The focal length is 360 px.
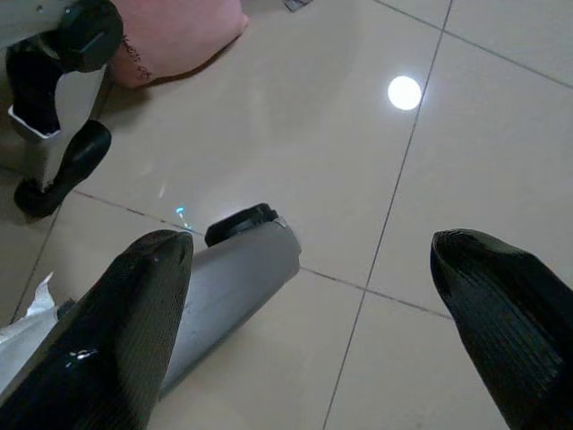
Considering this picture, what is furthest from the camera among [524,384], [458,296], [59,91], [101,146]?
[101,146]

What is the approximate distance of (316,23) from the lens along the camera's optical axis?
680mm

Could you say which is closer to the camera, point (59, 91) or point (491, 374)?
point (491, 374)

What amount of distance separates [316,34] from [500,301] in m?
0.701

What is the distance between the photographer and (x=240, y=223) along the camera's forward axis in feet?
1.022

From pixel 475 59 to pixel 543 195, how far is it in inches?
12.39

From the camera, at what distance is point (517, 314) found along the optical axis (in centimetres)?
6.6

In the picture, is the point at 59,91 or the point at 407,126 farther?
the point at 407,126

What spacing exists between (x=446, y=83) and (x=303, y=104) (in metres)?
0.295

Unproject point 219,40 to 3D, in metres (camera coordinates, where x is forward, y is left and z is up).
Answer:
(0.624, 0.113, 0.294)

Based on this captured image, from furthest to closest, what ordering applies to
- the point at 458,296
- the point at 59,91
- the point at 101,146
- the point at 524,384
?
the point at 101,146 → the point at 59,91 → the point at 458,296 → the point at 524,384

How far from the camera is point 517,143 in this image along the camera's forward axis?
0.748 metres

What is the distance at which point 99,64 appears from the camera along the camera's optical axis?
40.0cm

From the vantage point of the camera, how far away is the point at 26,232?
0.581 m

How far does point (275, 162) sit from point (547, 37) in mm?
655

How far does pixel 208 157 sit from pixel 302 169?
0.546ft

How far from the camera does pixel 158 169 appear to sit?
0.619 m

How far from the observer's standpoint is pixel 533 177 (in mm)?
756

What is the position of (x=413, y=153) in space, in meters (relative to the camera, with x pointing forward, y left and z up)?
(0.693, -0.242, 0.112)

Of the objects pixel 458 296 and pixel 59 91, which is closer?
pixel 458 296

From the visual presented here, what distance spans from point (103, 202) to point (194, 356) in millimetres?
501

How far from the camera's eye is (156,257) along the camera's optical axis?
0.252ft

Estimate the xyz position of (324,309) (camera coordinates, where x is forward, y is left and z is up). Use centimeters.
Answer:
(64.2, -6.8, -17.1)
